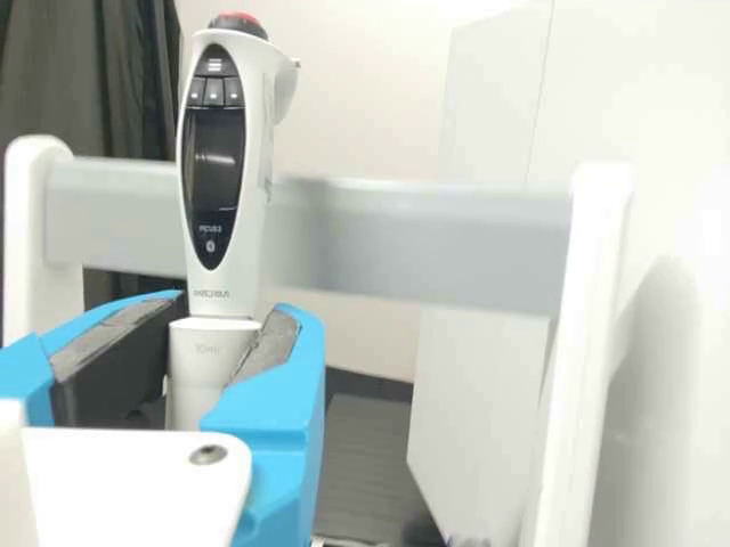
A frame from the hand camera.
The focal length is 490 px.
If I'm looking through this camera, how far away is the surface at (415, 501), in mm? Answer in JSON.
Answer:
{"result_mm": 511}
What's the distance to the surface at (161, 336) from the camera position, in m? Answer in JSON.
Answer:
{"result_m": 0.124}
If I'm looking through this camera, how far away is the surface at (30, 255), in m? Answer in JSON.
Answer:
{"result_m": 0.251}
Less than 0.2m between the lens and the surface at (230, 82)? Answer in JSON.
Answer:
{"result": true}
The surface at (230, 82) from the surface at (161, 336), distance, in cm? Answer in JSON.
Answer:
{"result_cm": 6.4}
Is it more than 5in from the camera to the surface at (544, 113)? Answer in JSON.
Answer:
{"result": true}
